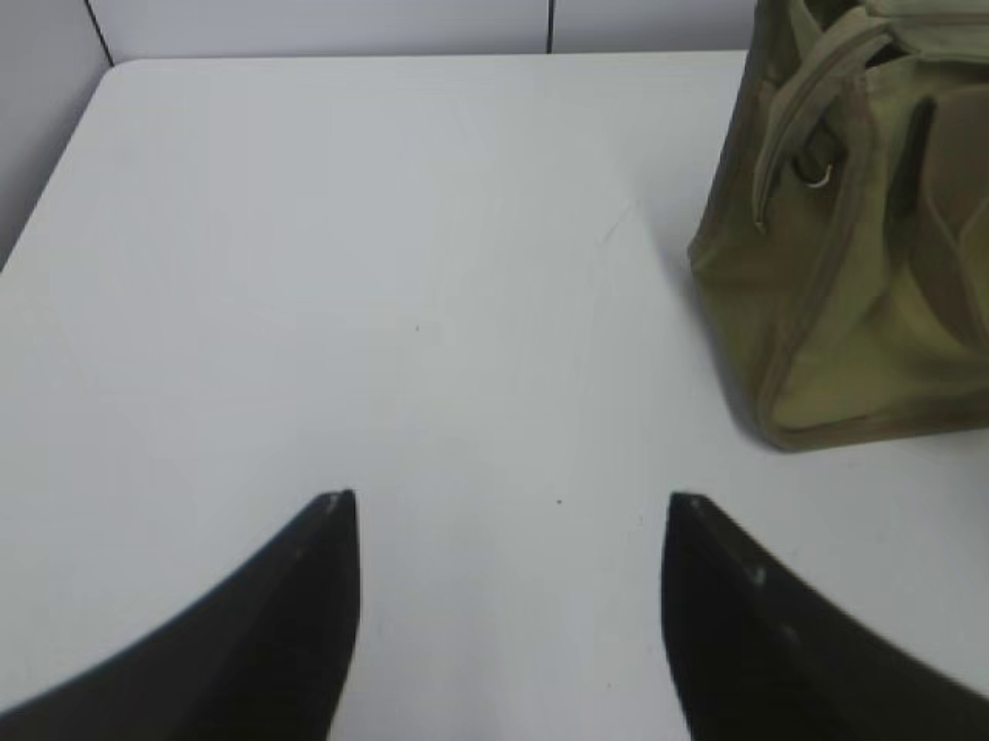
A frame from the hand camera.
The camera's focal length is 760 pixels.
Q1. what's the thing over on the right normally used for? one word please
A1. carrying

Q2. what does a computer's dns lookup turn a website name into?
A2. an ip address

Q3. In order to align with the bag located at column 866, row 263, should the arm translate left or right? Answer in a sentence.
A3. Relative to my fingers, the bag located at column 866, row 263 is on my right.

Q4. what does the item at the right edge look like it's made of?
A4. some kind of fabric, maybe canvas

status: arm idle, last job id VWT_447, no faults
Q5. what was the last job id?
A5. the last job id was VWT_447.

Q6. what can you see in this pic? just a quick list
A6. olive green bag, white table, two dark gripper fingers

